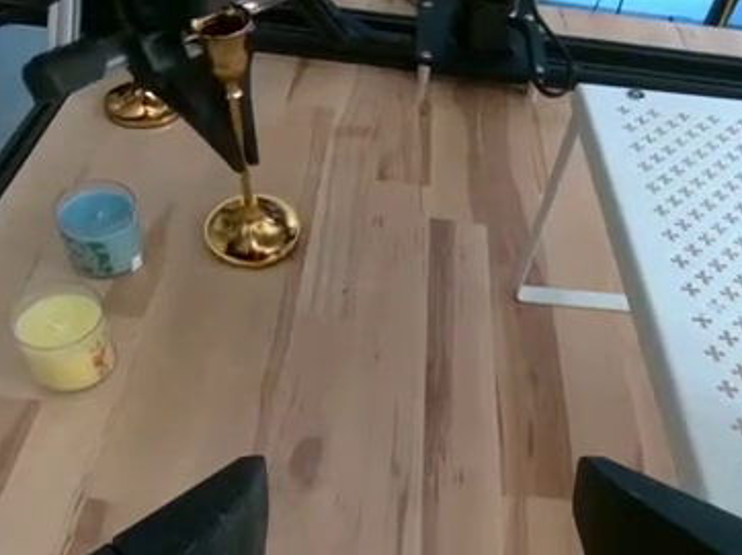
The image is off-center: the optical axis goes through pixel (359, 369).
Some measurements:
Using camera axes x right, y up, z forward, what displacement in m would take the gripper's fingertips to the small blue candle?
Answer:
(-0.191, 0.125, 0.325)
